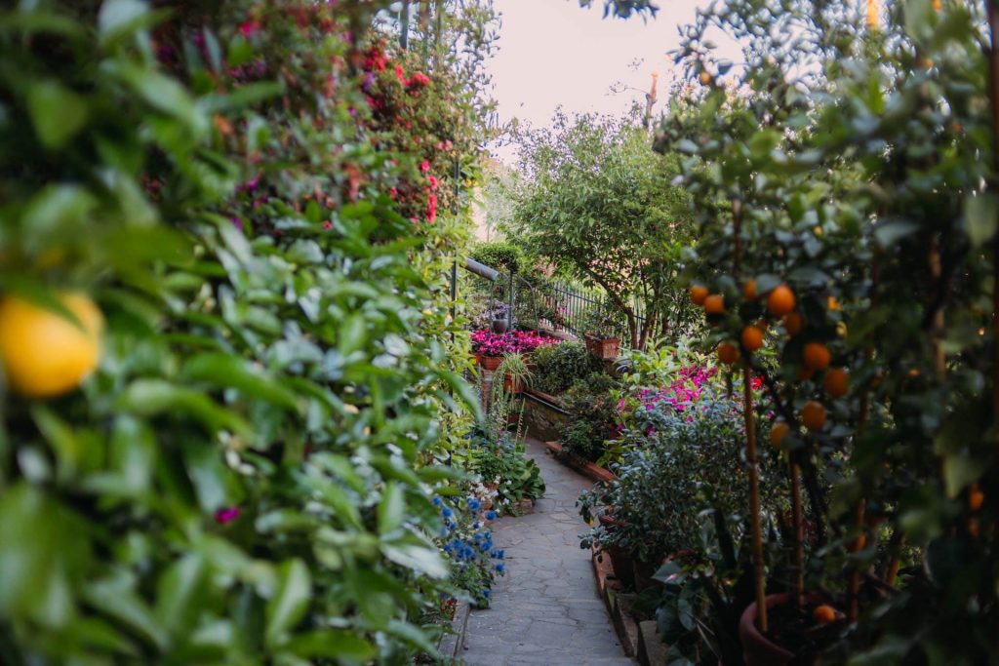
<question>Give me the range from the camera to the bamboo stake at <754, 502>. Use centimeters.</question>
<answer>The camera is 258.3 centimeters from the bamboo stake at <754, 502>.</answer>
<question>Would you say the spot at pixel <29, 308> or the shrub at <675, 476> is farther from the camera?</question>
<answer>The shrub at <675, 476> is the more distant one.</answer>
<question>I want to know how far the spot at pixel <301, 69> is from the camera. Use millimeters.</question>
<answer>That's 2213 millimeters.</answer>
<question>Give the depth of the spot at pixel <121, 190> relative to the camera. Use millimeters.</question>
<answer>Roughly 1765 millimeters from the viewpoint.</answer>
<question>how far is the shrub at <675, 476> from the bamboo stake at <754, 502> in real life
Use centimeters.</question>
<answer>The distance is about 90.5 centimeters.</answer>
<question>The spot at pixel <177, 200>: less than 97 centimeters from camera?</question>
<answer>No.</answer>
